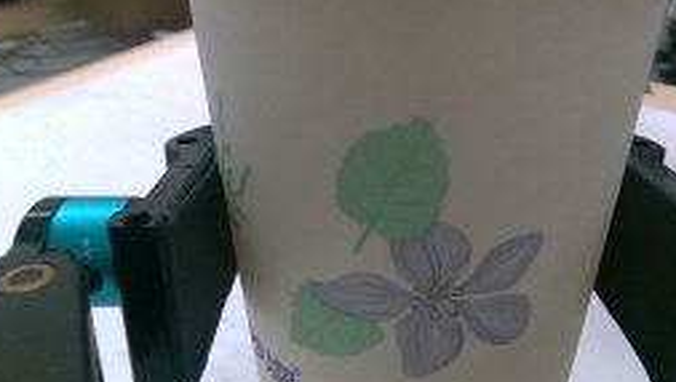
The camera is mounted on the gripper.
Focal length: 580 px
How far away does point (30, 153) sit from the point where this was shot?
364 millimeters
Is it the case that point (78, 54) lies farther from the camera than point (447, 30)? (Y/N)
Y
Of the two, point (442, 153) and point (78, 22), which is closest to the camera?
point (442, 153)
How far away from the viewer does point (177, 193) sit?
80 millimeters
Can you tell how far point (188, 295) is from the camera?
81 millimeters
